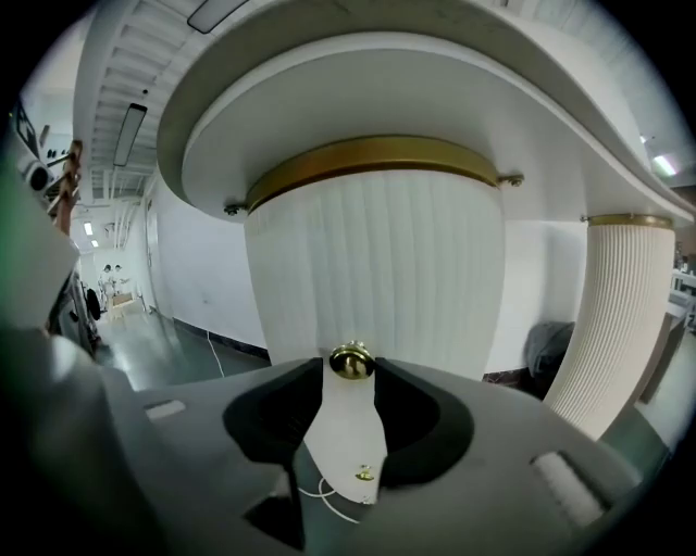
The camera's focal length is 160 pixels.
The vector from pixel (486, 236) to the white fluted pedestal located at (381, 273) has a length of 0.088m.
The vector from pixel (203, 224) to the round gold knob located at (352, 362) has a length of 1.372m.
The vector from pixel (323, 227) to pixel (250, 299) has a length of 0.981m.
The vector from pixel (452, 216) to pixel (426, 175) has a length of 0.032m.
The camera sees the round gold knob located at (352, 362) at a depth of 0.104m.
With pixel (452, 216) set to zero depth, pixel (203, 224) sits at 0.812m.
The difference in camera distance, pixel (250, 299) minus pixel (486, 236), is 0.787m.
